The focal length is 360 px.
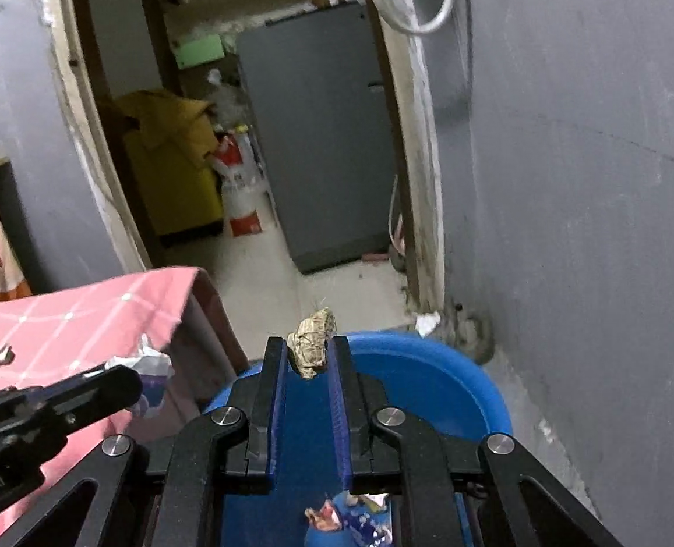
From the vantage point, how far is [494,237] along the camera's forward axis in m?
0.747

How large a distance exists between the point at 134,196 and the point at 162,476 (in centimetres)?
88.1

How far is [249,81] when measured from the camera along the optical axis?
901 mm

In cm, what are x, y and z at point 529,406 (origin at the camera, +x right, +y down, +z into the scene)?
(43.1, 29.5, 67.2)

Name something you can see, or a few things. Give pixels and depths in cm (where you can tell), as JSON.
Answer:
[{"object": "blue tub", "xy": [480, 391], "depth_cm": 26.7}, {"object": "doorway", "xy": [247, 100]}, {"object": "grey fridge", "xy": [323, 135], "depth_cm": 103.2}, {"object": "white scrap", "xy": [427, 324], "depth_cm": 92.8}, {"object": "pink checked cloth", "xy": [72, 321], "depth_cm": 32.3}, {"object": "crumpled brown paper wad", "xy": [312, 336], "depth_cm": 12.8}]

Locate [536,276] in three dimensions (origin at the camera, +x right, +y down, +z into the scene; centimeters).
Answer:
(38.4, 1.1, 61.3)

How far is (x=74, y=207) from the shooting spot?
65.2 cm

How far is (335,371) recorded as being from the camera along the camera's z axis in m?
0.105

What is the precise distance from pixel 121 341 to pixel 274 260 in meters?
1.169

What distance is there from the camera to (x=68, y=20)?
46.0 cm

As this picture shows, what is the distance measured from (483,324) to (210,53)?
1.665 metres

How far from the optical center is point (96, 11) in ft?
3.923

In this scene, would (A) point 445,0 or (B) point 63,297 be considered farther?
(A) point 445,0

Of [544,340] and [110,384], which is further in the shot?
[544,340]

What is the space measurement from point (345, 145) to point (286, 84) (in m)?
0.265

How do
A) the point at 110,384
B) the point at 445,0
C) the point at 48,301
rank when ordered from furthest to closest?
1. the point at 445,0
2. the point at 48,301
3. the point at 110,384

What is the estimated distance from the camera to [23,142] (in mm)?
540

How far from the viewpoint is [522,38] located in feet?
1.383
